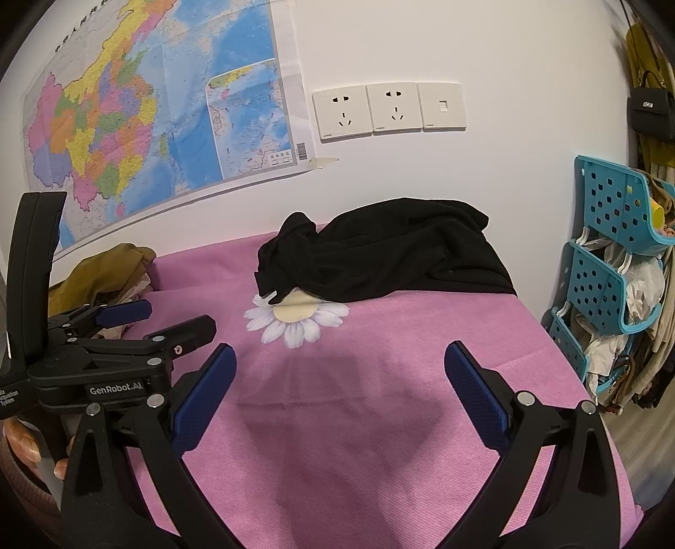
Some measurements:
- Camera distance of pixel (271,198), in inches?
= 17.4
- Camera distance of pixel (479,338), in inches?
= 10.1
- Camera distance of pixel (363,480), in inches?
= 5.7
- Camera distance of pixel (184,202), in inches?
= 17.1
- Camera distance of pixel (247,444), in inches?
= 7.0
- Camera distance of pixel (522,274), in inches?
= 20.4
